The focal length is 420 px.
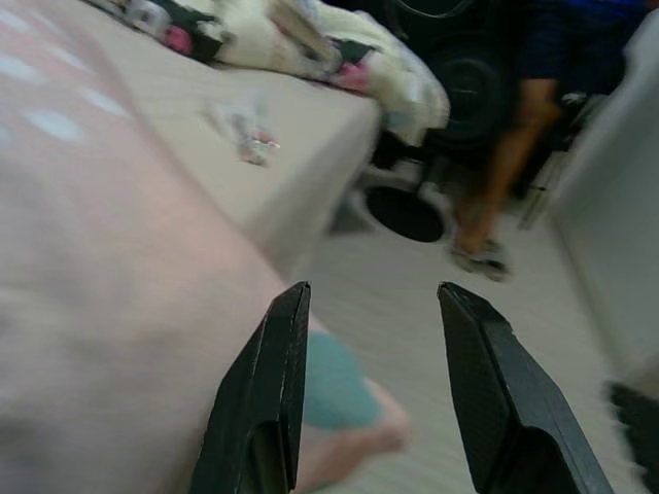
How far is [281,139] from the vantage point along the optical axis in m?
0.568

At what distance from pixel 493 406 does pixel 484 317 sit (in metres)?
0.020

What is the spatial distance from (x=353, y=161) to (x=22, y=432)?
2.654 ft

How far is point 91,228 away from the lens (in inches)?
3.86

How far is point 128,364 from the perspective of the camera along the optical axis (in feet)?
0.293

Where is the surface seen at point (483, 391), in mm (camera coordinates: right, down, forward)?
(29, 28, 79)

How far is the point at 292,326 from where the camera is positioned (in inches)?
3.47

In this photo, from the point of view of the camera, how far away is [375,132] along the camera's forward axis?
3.014 feet

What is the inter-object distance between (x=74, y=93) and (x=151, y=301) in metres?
0.085

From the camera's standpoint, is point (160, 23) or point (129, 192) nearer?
point (129, 192)

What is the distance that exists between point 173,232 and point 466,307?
0.259ft

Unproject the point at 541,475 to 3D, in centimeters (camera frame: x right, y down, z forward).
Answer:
(3.4, 3.8, 6.8)

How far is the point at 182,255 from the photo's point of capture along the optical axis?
11.1 cm

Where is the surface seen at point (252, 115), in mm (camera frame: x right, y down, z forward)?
(-112, -182, 594)

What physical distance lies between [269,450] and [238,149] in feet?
1.505

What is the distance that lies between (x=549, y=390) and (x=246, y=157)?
45.5 centimetres

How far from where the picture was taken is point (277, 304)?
0.305 feet

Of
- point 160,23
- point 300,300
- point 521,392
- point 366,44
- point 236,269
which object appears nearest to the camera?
point 521,392

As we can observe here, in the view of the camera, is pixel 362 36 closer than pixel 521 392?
No

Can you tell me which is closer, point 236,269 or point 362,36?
point 236,269

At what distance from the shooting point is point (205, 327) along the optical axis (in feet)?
0.338

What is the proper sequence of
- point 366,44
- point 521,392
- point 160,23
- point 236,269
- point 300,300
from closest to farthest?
point 521,392 → point 300,300 → point 236,269 → point 160,23 → point 366,44

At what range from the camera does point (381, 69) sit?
33.96 inches
